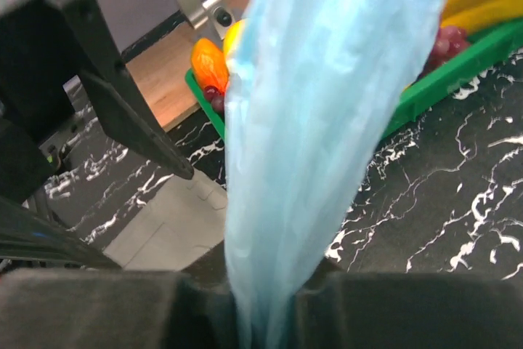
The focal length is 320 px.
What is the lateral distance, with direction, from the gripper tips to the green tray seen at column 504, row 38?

Right: 9 in

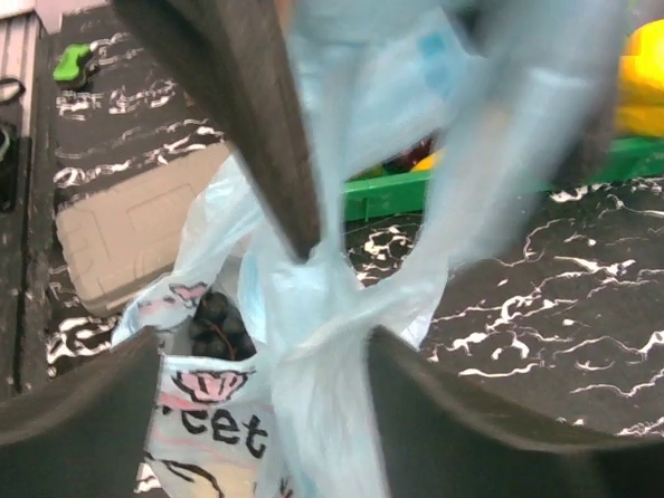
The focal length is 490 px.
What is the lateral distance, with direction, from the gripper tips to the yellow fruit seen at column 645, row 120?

Right: 12 in

